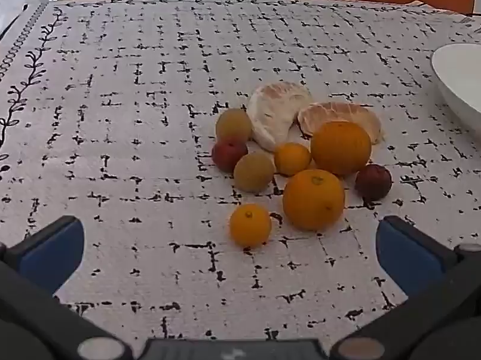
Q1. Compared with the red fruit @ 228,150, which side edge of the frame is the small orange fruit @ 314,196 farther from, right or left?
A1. Left

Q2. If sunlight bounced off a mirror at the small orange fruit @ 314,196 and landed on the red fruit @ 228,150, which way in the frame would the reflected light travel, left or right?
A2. Left

